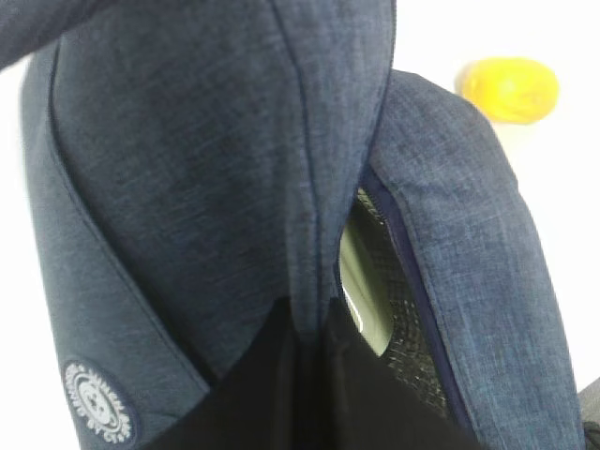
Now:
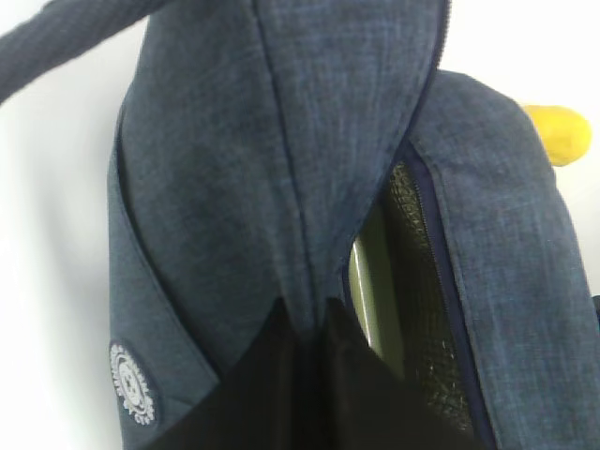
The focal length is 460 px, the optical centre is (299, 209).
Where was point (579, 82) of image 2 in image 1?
[562, 36]
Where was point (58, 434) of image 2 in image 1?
out of view
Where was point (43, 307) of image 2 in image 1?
out of view
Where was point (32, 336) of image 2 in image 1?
out of view
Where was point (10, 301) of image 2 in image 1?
out of view
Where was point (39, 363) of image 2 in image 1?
out of view
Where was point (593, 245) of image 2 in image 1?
[569, 211]
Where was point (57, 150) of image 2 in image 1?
out of view
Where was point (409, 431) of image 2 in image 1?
on the gripper
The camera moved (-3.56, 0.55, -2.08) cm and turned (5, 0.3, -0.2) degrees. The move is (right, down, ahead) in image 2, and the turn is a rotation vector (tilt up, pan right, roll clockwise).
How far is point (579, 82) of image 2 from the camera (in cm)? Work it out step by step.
Same point in image 1: (562, 36)
Lens distortion: small
Without the rotation = (562, 36) rotated by (-5, -0.3, 0.2) degrees = (552, 82)
Disparity in x = 552 - 579 = -27 px
Pixels from centre = 552 - 299 = 253 px
Depth = (focal length * move right - pixels from centre * move ahead) / disparity = (460 * (-3.56) - 253 * (-2.08)) / (-27) = (-1637.6 - (-526.24)) / (-27) = -1111.36 / (-27) = 41.2 cm
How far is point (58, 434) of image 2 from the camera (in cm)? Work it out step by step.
Same point in image 1: out of view, so can't triangulate
Estimated depth: about 27.4 cm
